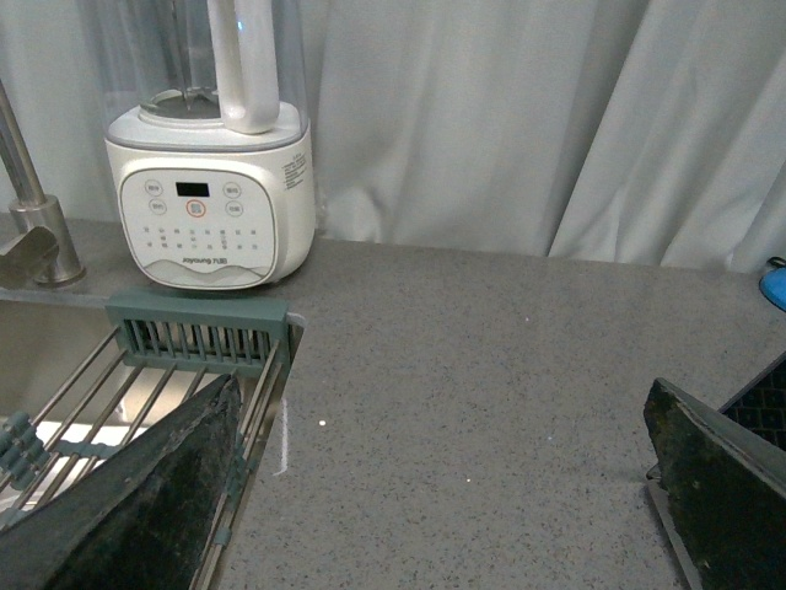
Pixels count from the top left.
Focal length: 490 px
### From the camera's view, which side of the gripper, left or right, is opposite the side the white blender near [215, 184] is on?
Right

### Would turning the camera left swing it toward or away from the white blender near [215, 184]?
Toward

### Gripper shoves the laptop near [769, 400] sideways, camera view: which way does it go, right or left?
Right

